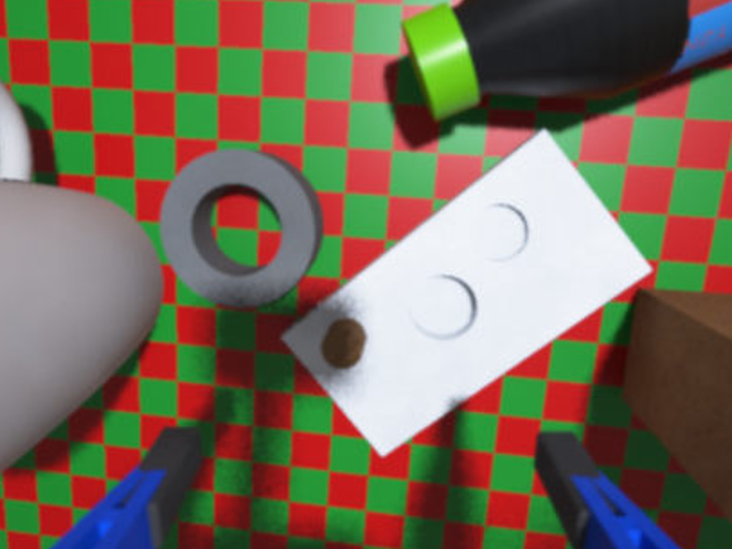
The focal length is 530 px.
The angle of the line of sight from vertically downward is 13°.
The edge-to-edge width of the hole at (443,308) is 24mm.
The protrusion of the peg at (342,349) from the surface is 14mm.
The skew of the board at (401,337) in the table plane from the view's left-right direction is 39°.
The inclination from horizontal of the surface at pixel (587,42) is 39°.
